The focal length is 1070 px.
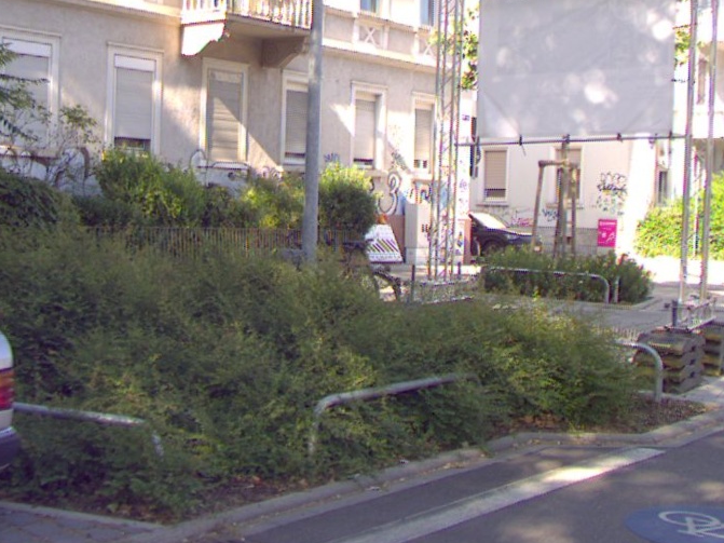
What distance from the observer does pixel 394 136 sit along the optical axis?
2731 centimetres

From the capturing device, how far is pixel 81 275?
7959 millimetres

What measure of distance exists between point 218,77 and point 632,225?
2178 centimetres

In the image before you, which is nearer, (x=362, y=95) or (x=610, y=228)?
(x=362, y=95)

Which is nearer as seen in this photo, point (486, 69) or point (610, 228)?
point (486, 69)

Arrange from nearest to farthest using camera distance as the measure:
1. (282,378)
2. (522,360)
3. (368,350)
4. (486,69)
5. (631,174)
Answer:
(282,378) → (368,350) → (522,360) → (486,69) → (631,174)

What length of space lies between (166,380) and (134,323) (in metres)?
0.91

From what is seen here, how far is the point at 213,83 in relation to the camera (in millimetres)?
22029

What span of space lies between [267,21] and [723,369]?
12810mm

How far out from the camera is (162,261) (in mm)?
8622

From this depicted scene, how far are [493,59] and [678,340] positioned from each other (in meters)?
3.57

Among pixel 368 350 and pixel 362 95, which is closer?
pixel 368 350

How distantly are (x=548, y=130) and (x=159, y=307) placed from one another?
209 inches

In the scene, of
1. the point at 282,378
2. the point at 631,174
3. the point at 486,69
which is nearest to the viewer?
the point at 282,378

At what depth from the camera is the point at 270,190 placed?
71.7ft

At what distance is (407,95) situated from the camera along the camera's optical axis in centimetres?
2772

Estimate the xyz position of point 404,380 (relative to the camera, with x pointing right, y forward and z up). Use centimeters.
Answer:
(26, 741, -70)

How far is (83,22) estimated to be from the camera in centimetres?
1917

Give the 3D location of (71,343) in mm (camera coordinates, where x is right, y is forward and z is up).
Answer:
(-2068, 7440, -505)

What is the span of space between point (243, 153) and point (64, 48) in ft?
16.9

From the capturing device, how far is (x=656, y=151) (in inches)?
1563

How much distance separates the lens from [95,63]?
1947 cm

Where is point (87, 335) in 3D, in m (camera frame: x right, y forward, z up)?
(-1.98, 7.59, -0.45)
